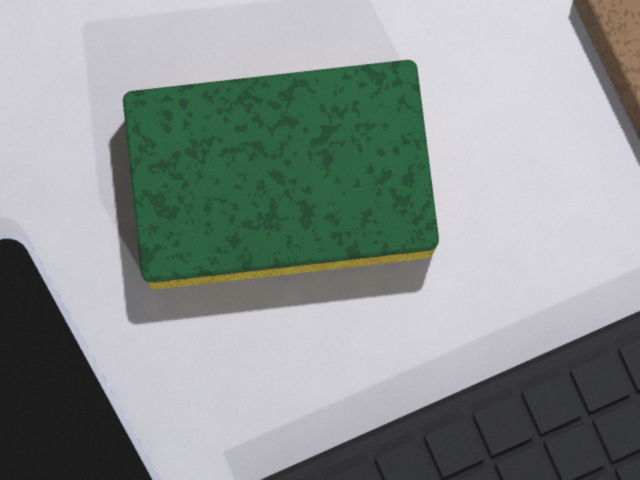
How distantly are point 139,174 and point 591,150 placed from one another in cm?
16.8

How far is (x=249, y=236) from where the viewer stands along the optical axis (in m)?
0.652

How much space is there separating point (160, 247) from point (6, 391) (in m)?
0.078

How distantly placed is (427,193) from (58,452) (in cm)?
16.1

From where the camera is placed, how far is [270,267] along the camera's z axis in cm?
65.2

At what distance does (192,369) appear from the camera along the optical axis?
675 millimetres

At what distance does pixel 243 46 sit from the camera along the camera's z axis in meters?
0.692

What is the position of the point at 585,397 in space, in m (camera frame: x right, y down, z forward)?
(0.094, 0.056, 0.658)

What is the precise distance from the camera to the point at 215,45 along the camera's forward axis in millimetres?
692

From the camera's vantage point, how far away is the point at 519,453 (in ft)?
2.149

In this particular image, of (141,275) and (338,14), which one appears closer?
(141,275)

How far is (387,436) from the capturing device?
65.9 cm

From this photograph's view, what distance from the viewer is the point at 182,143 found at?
0.657 meters

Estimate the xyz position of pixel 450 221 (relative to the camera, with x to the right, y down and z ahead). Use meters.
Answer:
(0.048, -0.007, 0.683)

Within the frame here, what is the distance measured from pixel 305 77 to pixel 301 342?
97 millimetres

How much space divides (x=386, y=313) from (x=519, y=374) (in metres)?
0.054

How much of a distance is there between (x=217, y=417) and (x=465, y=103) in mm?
148

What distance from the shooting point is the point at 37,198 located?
0.684 m

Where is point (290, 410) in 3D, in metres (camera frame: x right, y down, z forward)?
(-0.011, 0.062, 0.674)
